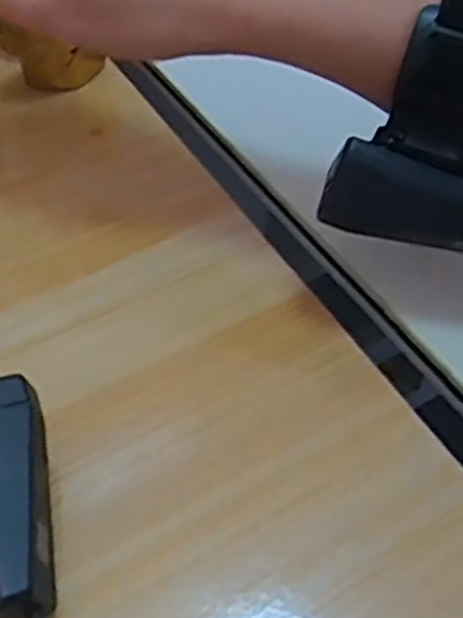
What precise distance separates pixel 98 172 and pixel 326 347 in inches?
5.50

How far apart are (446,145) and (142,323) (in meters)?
0.138

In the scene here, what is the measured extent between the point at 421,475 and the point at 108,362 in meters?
0.123

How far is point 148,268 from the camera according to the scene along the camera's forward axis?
13.82 inches

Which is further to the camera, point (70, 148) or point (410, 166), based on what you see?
point (70, 148)

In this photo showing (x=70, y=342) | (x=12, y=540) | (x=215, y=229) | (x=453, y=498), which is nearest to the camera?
(x=12, y=540)

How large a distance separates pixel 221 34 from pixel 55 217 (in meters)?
0.118

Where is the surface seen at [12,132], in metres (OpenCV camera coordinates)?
(-0.112, -0.090, 0.411)

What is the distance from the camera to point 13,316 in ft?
1.097

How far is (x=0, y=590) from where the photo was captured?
0.769ft

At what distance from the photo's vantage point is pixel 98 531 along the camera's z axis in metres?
0.284

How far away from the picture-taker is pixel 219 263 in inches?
13.97

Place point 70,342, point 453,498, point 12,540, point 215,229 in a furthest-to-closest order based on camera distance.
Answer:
point 215,229, point 70,342, point 453,498, point 12,540

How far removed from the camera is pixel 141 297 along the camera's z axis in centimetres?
34.2

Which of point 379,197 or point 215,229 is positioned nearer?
point 379,197

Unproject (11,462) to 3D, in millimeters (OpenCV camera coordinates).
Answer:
(-66, 46, 253)

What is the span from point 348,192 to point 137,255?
9.9 centimetres

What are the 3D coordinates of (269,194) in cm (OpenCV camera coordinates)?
(1.8, -5.4, 38.2)

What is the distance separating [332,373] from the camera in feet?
1.063

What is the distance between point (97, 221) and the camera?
365 millimetres

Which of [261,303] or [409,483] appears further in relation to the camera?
[261,303]

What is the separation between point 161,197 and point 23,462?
161mm

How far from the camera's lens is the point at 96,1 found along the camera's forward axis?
0.970 feet
